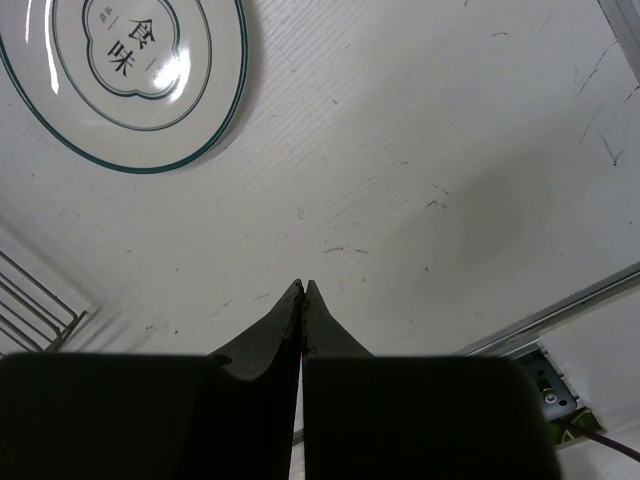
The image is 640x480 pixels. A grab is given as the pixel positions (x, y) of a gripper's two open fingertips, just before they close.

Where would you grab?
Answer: [[53, 348], [84, 296]]

